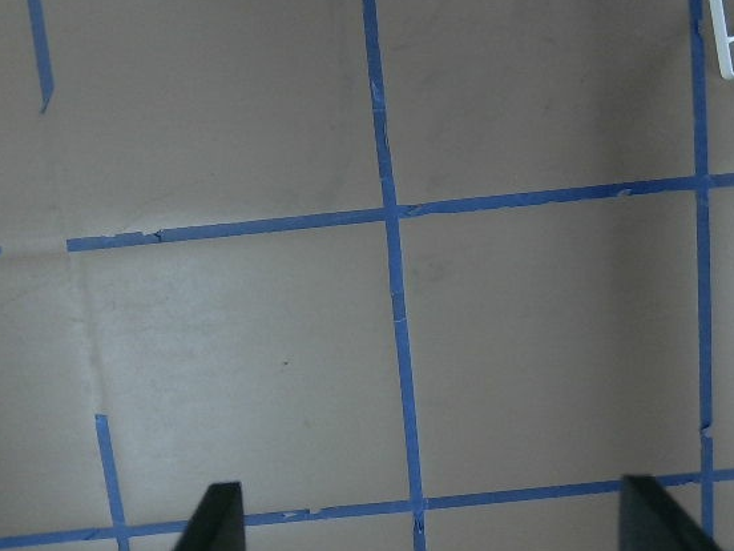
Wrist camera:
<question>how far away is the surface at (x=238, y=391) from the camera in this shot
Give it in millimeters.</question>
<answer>497</answer>
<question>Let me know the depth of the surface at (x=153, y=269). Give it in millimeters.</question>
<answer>483</answer>
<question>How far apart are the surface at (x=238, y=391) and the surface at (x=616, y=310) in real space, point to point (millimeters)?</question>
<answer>305</answer>
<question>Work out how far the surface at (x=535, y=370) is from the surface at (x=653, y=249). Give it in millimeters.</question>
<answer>131</answer>
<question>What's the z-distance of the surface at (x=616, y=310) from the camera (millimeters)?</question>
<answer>480</answer>
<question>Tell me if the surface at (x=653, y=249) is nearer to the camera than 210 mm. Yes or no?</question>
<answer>No.</answer>
